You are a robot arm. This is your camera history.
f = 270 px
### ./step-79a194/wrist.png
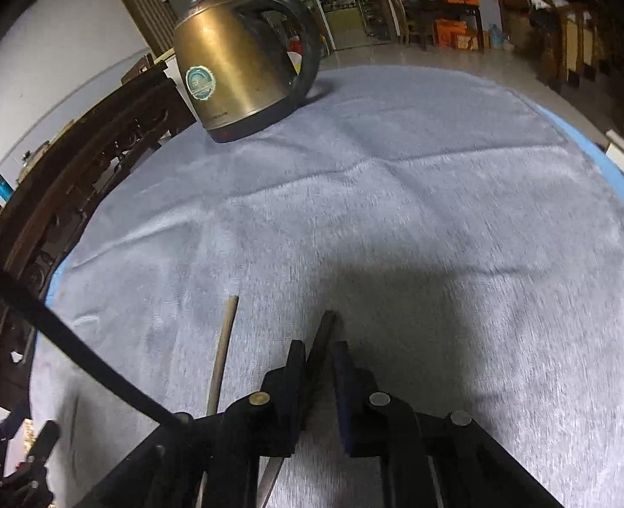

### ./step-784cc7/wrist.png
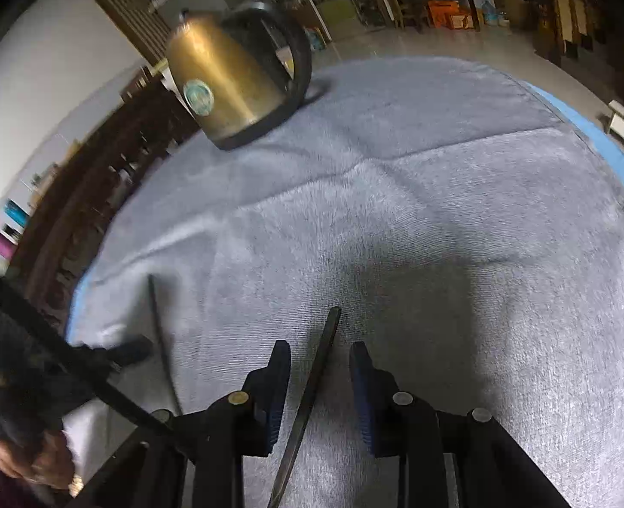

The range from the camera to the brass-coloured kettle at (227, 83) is 27 cm.
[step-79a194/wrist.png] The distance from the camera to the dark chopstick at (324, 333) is 13 cm.
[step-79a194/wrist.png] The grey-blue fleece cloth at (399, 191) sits 17 cm from the camera.
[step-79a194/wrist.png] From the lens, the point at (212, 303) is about 17 cm away.
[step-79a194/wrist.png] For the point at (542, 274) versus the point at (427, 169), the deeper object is the point at (427, 169).
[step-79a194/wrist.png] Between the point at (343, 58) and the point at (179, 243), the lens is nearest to the point at (179, 243).
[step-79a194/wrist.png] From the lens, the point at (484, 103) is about 23 cm away.
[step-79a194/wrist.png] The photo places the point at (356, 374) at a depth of 9 cm.
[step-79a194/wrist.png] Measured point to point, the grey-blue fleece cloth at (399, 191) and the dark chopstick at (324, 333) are 11 cm apart.
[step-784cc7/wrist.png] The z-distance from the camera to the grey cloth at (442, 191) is 17 cm.
